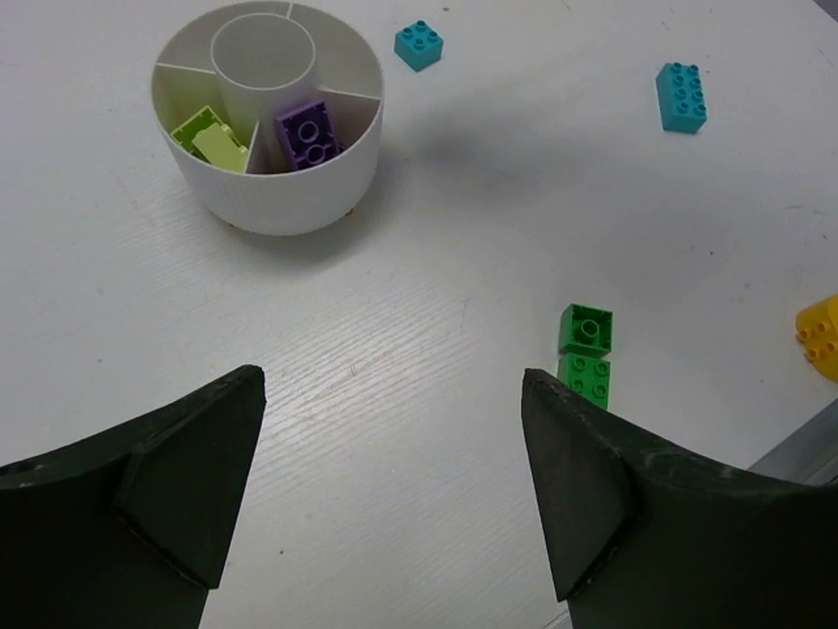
Question: To separate the bright green lego at pixel <585, 374> from the gripper, is it good advice to move the bright green lego at pixel <585, 374> toward the camera image's left?
Answer: no

Question: After a quarter turn clockwise, is the bright green lego at pixel <585, 374> above or below the purple brick at pixel <304, 130>?
Answer: below

Question: Pushing it toward the image centre, which direction does the round white divided dish at pixel <252, 59> go: left or right?
Answer: right

Question: Sorting by position in the frame with the highest in the image listed first, which of the bright green lego at pixel <585, 374> or the purple brick at pixel <304, 130> comes first?
Answer: the purple brick

Question: Suppose you tipped the photo onto its side so its top edge faced right. Which of the bright green lego at pixel <585, 374> or the purple brick at pixel <304, 130> would sit nearer the left edge?
Answer: the bright green lego

Question: Were the purple brick at pixel <304, 130> dragged directly toward the gripper, would it drift left or right in this view?
Answer: right

